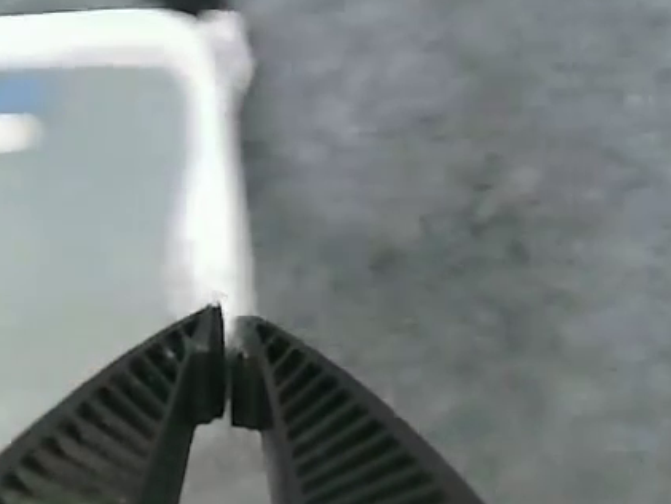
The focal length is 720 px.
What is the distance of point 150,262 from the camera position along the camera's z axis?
20.3cm

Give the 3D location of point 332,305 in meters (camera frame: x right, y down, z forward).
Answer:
(-0.001, 0.017, 0.228)

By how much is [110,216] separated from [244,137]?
0.056 metres

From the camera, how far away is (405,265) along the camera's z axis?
237 mm

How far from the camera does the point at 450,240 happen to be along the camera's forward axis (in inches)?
9.53

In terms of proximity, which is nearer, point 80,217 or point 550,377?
point 80,217

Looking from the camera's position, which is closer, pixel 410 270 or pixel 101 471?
pixel 101 471

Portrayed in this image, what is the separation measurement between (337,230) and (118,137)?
0.076m

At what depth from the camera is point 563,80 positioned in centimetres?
26.8

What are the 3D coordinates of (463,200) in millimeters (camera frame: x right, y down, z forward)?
(43, -18, 247)

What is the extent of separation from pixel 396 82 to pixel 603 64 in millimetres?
81

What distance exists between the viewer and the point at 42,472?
0.091m

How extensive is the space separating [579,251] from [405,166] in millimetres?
65

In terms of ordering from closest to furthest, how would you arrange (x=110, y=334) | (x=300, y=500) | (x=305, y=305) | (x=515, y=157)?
(x=300, y=500) < (x=110, y=334) < (x=305, y=305) < (x=515, y=157)

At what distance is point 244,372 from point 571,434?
0.147 metres

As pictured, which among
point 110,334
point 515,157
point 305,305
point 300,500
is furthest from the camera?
point 515,157

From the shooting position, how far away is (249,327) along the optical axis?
0.423 feet

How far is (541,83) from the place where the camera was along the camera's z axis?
0.873ft

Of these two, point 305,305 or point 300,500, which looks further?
point 305,305

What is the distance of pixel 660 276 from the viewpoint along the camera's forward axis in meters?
0.255

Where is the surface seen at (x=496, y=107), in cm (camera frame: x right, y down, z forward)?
(5.7, -5.2, 25.9)

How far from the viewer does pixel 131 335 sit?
0.196m

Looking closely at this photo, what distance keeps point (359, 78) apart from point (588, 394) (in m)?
0.129
